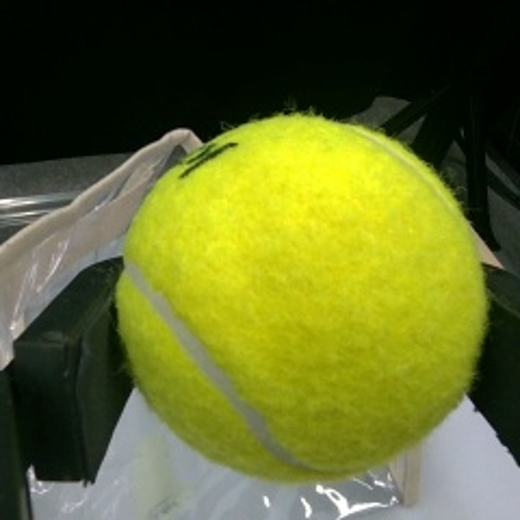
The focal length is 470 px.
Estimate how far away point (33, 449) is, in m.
0.070
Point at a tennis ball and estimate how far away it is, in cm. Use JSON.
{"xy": [304, 302], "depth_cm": 6.5}
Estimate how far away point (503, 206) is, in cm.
149.5
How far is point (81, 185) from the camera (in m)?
1.294
